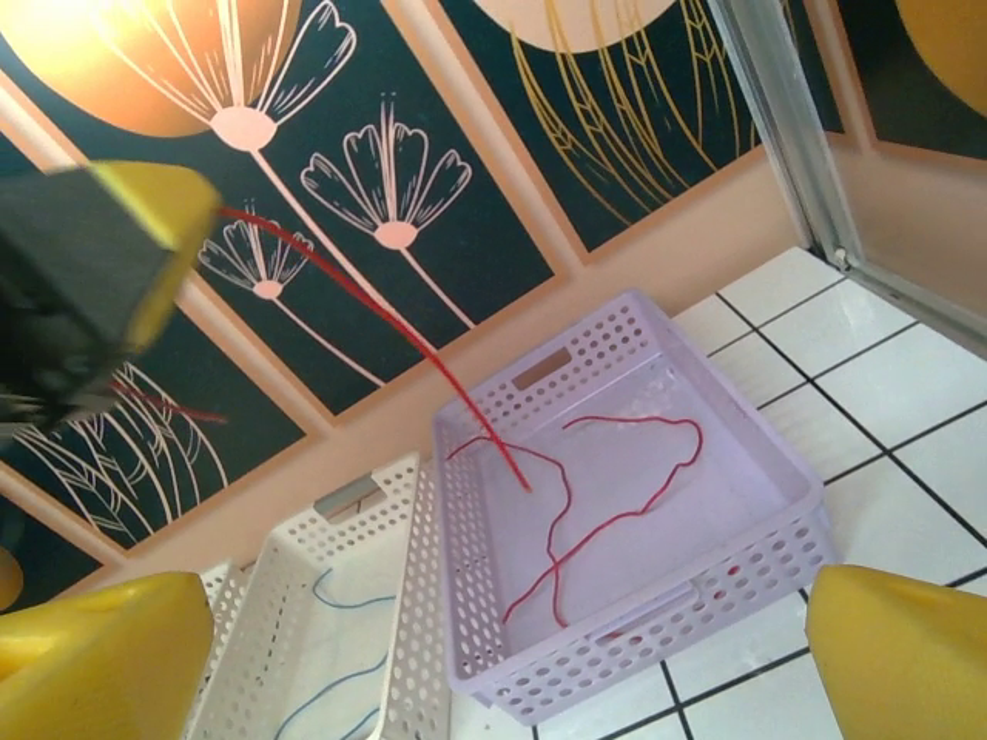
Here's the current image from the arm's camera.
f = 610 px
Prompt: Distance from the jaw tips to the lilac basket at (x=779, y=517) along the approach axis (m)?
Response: 0.201

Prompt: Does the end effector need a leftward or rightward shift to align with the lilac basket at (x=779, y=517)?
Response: right

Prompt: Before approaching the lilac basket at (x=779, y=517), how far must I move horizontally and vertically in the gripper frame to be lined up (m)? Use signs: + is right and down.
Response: [0.158, 0.149]

